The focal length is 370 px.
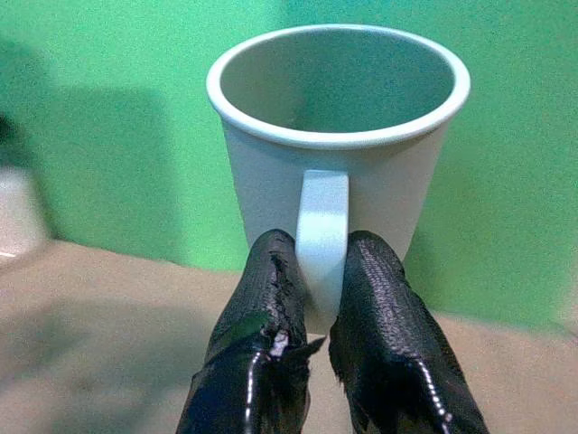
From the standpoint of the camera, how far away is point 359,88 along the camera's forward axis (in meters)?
0.15

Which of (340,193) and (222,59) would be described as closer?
(340,193)

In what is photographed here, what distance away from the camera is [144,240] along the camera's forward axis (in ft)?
1.24

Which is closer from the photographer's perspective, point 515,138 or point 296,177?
point 296,177

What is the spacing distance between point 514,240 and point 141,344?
0.28 meters

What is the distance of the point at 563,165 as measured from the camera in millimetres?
219

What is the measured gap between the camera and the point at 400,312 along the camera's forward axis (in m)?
0.06

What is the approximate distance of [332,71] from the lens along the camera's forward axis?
0.15m

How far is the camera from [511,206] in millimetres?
237

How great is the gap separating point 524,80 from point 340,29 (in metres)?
0.13

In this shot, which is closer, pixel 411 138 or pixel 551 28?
pixel 411 138

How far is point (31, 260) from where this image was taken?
403 mm

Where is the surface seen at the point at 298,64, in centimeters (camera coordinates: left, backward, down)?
(-0.4, -14.6, -5.9)

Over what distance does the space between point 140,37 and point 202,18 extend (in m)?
0.06

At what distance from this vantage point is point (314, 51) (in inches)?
5.70

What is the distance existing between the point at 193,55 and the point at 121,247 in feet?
0.73

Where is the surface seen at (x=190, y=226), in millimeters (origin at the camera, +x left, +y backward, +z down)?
(94, -348, 13)

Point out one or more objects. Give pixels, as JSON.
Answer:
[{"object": "mug", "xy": [340, 135]}]
